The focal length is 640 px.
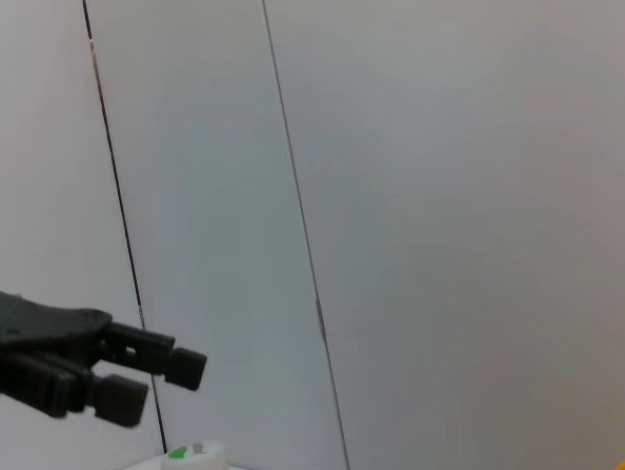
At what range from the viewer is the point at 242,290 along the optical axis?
78.6cm

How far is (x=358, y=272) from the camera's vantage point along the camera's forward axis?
0.640 meters

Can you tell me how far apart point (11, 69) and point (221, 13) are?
347 mm

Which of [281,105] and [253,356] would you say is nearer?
[281,105]

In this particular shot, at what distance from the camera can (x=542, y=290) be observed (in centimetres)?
50.1

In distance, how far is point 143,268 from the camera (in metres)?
0.953

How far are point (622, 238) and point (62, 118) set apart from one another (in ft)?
2.526

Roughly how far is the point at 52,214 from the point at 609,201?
0.732 m

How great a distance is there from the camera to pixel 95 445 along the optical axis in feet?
3.007

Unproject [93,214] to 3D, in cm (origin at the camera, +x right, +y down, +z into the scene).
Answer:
(-32.0, -3.0, 94.5)

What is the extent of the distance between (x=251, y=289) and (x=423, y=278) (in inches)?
10.17

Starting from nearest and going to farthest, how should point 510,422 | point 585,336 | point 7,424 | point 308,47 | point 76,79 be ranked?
point 585,336 < point 510,422 < point 308,47 < point 7,424 < point 76,79

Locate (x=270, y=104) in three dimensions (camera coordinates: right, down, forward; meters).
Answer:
(-0.045, -0.142, 0.699)

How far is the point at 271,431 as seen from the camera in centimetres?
78.1

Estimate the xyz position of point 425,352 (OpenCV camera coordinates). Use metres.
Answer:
(0.106, 0.110, 0.593)

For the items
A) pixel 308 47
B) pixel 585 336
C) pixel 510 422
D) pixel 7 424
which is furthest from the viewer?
pixel 7 424

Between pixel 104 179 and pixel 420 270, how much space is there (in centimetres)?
56.7

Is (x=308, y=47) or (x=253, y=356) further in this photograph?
(x=253, y=356)

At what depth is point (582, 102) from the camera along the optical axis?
0.461m

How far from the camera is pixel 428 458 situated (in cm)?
60.9

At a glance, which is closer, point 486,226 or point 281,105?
point 486,226

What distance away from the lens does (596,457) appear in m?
0.489
